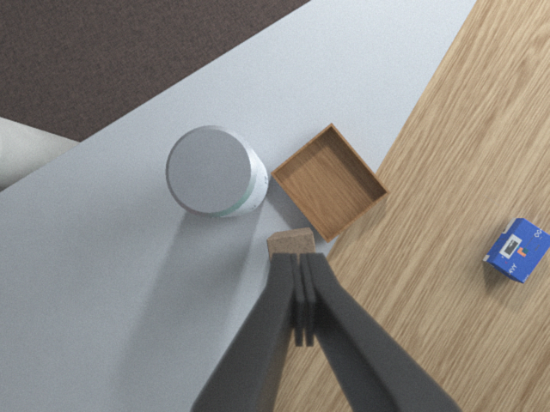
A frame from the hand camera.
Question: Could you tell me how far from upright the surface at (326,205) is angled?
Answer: about 90 deg

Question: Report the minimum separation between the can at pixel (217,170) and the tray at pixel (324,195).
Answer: about 0.4 cm

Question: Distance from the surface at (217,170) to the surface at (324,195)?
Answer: about 14.1 cm

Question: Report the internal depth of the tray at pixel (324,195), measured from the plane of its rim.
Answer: about 1.3 cm

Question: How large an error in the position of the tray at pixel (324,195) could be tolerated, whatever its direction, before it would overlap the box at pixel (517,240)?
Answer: about 12.0 cm

